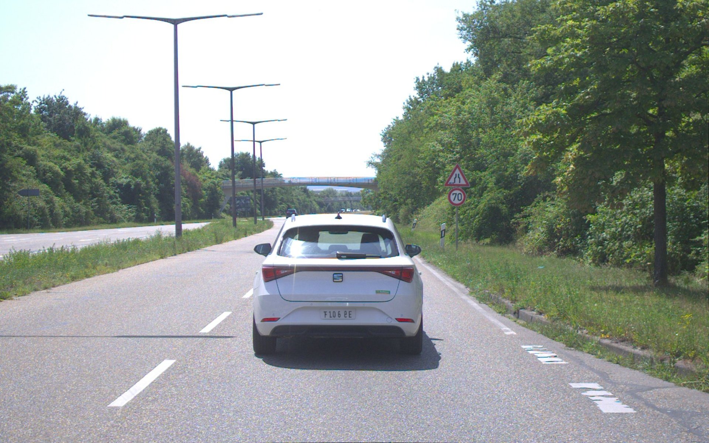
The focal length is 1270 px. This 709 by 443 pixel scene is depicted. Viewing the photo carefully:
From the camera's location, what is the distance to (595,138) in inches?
905

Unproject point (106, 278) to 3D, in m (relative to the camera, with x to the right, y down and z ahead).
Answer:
(-5.27, 1.31, 27.13)

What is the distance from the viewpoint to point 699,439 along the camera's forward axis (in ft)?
28.0

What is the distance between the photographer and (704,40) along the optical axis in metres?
20.1

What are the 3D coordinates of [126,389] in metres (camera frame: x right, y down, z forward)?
(-1.87, 1.43, 10.53)

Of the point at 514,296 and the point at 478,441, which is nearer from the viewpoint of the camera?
the point at 478,441

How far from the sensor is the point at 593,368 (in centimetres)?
1224

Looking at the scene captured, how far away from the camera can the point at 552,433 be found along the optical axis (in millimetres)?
8584

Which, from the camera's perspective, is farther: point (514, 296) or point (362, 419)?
point (514, 296)

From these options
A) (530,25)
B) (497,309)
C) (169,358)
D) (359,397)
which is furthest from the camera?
(530,25)

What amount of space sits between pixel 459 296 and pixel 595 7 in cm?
571

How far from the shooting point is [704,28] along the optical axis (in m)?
20.3

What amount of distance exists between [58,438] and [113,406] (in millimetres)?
1359

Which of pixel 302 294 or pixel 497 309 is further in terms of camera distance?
pixel 497 309

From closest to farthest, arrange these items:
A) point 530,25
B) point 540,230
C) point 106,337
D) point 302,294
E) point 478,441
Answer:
1. point 478,441
2. point 302,294
3. point 106,337
4. point 540,230
5. point 530,25

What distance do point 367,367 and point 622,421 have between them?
135 inches

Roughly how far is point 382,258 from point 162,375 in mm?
2277

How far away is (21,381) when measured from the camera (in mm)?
11093

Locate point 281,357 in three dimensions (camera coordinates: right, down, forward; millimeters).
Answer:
(-682, 1343, 12131)

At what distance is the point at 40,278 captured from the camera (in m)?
23.6

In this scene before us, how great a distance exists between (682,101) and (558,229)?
18492mm

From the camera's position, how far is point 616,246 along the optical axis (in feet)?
108

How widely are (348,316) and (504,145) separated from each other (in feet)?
134
